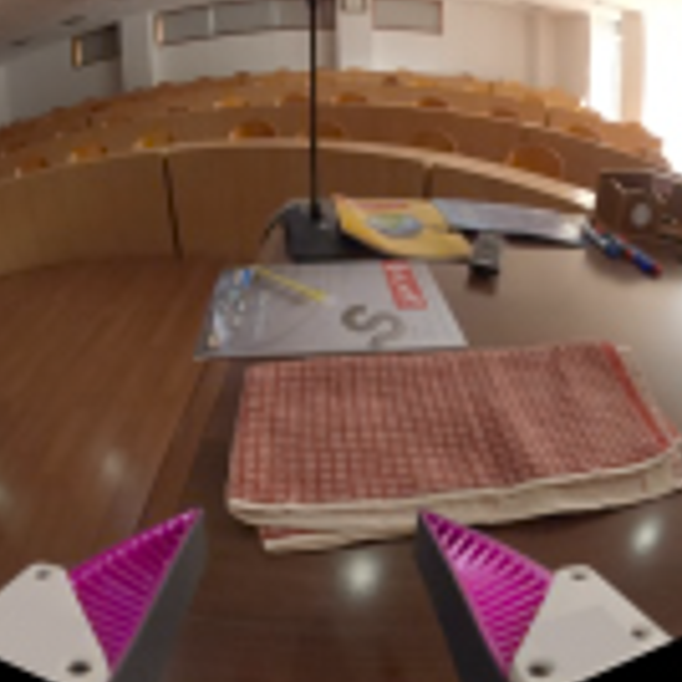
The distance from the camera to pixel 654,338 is 47.5 cm.
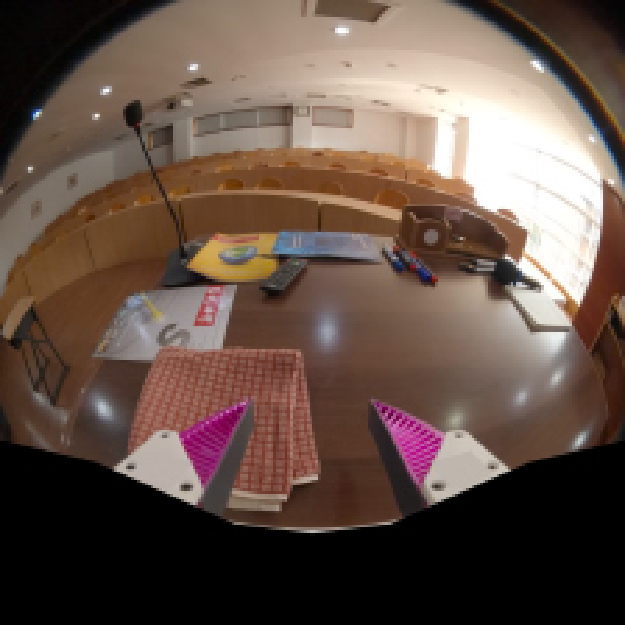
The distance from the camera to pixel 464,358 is 34.7 cm.
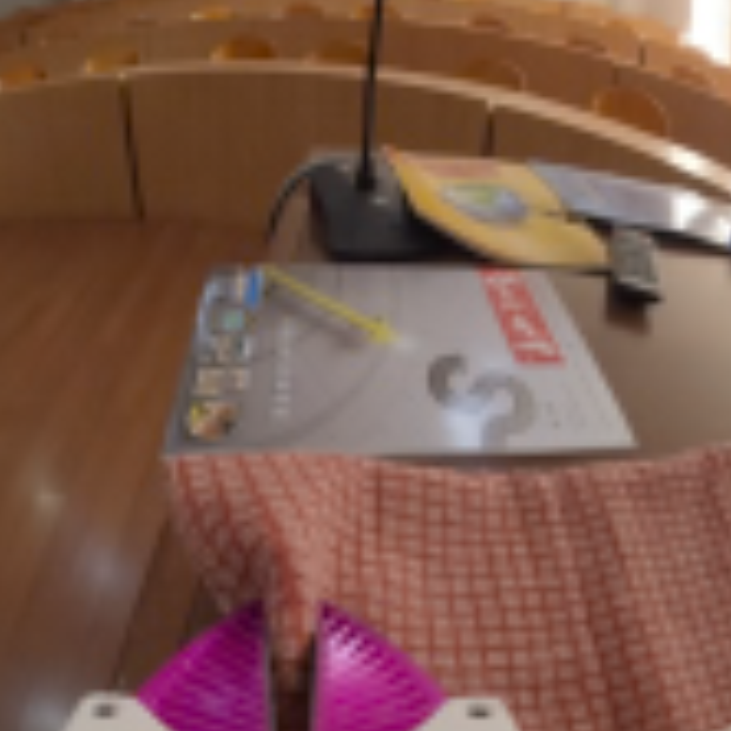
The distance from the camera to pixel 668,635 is 21.2 cm.
